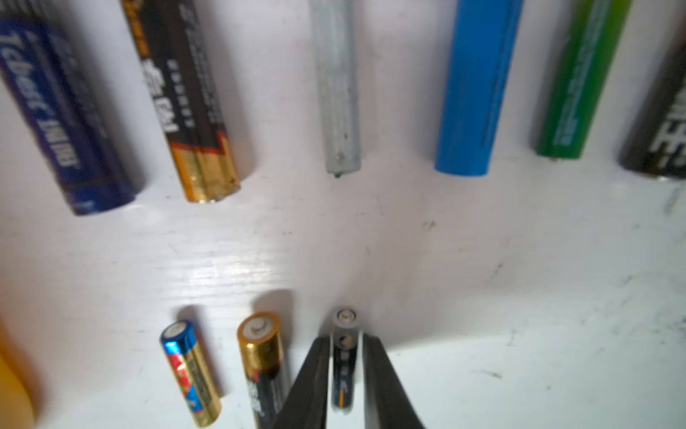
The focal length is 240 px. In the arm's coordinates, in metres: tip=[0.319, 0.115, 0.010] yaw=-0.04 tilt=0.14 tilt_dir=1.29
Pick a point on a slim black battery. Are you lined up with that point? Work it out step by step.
Slim black battery: pixel (344, 372)
Going straight down, the gripper lands at: (344, 350)
Error right in the image ≈ 0.000 m
Error up in the image ≈ 0.000 m
Image right, in the arm's axes = (cos(yaw), sin(yaw)) = (cos(-0.04), sin(-0.04)) = (0.999, -0.040)
Image up, in the arm's axes = (-sin(yaw), cos(yaw)) = (0.040, 0.999)
Move = error right * image right + error up * image up = 0.000 * (0.999, -0.040) + 0.000 * (0.040, 0.999) = (0.000, 0.000) m
New position = tip + move = (0.319, 0.115) + (0.000, 0.000) = (0.319, 0.115) m
Distance to move = sqrt(0.000^2 + 0.000^2) = 0.000 m
Lined up (within 0.02 m)? 0.000 < 0.02, so yes
